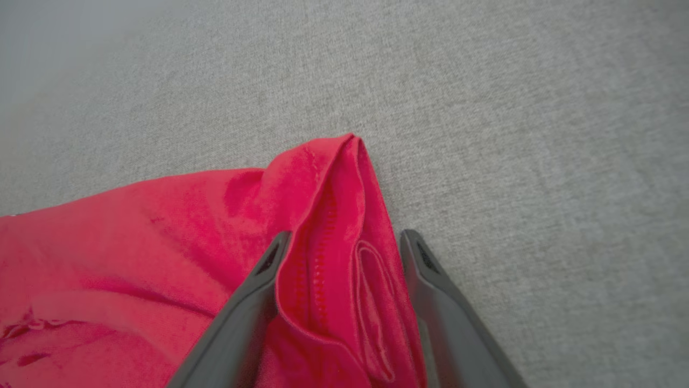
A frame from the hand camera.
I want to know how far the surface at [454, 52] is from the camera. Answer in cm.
Somewhere near 11.3 centimetres.
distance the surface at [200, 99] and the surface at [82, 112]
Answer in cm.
That's roughly 15.2 centimetres.
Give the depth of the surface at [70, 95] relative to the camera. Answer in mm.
Somewhere near 247 millimetres.
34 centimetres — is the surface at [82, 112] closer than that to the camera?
Yes.
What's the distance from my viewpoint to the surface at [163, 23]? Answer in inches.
Roughly 9.1 inches from the viewpoint.
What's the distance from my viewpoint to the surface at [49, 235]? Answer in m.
It's 0.142 metres away.
